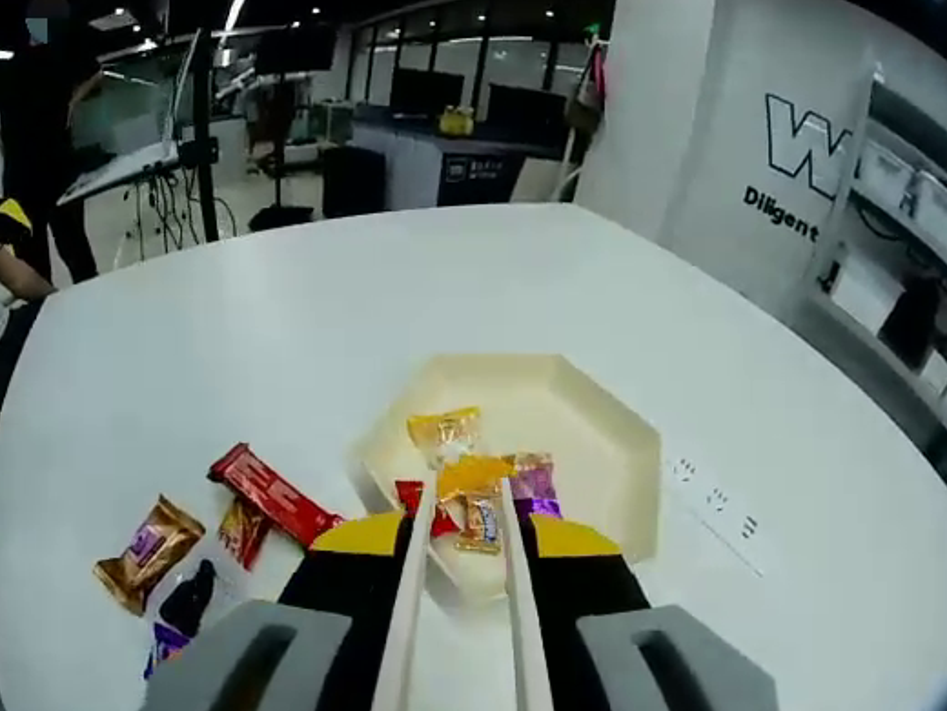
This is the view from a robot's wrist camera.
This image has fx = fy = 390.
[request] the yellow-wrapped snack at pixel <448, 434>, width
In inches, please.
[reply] 1.7 inches
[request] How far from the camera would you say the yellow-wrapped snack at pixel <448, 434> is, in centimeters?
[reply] 25.7 centimeters
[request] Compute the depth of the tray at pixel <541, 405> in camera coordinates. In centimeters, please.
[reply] 32.4 centimeters
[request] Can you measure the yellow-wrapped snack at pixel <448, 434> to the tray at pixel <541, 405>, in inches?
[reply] 4.1 inches
